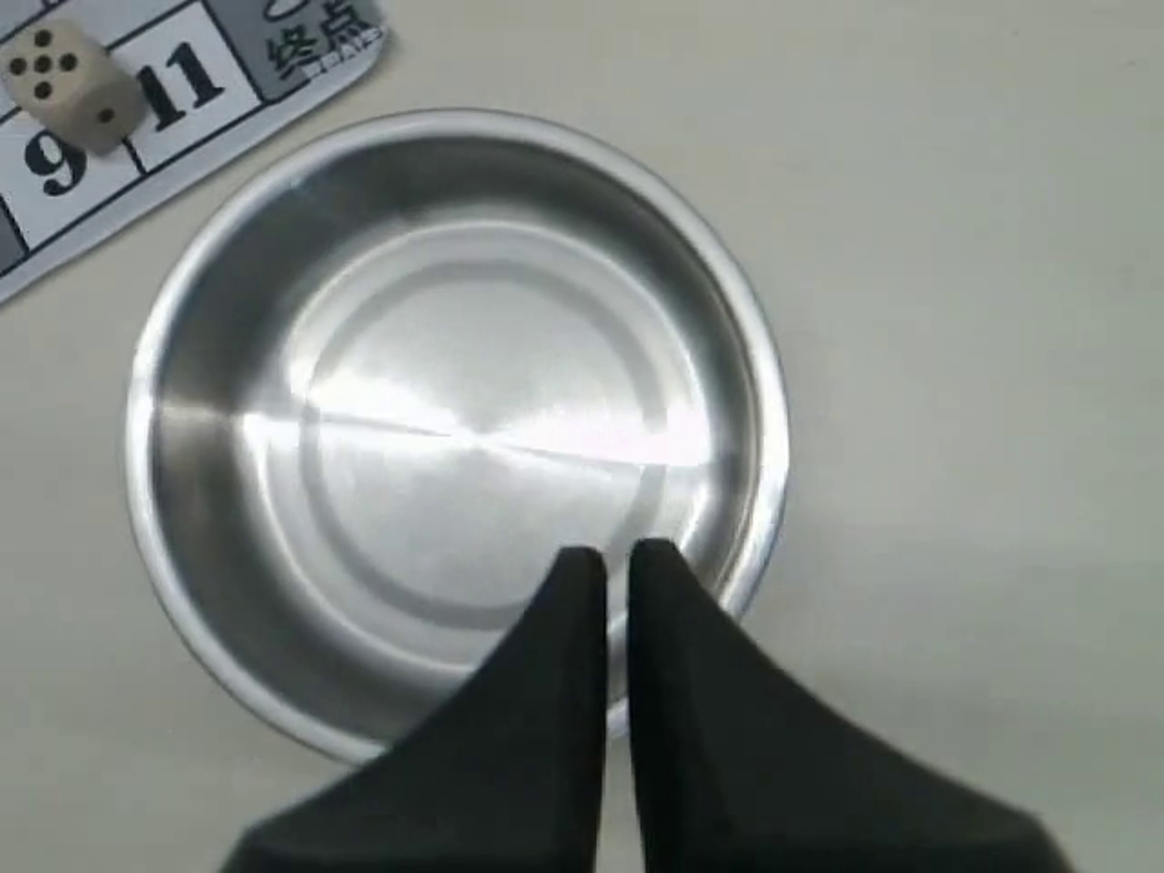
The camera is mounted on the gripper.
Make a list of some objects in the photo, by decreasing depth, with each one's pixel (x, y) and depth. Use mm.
numbered game board: [217, 79]; 298 mm
silver metal bowl: [417, 361]; 283 mm
wooden die: [55, 71]; 271 mm

